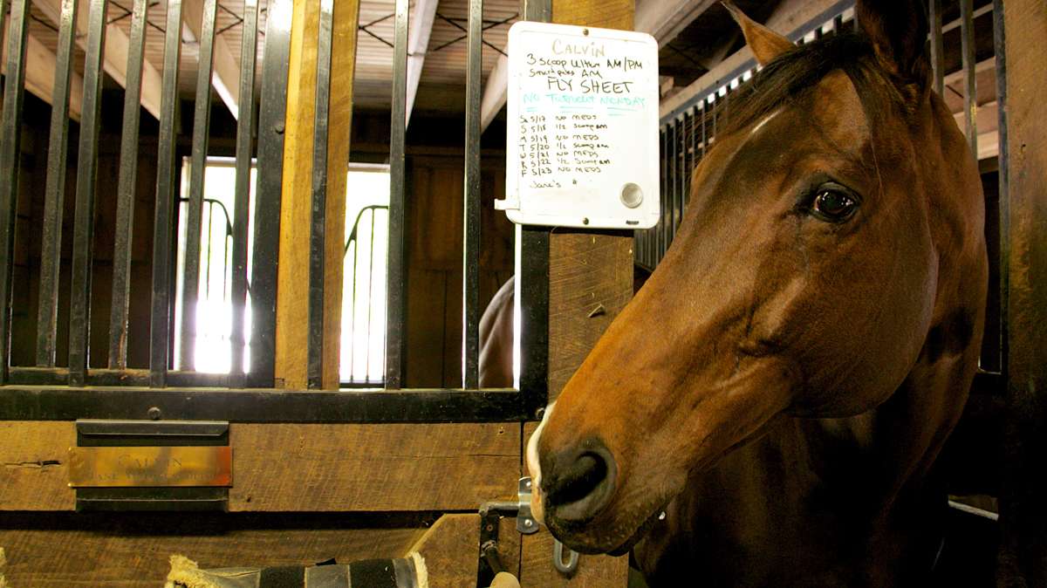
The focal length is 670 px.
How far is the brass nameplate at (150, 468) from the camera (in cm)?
95.2
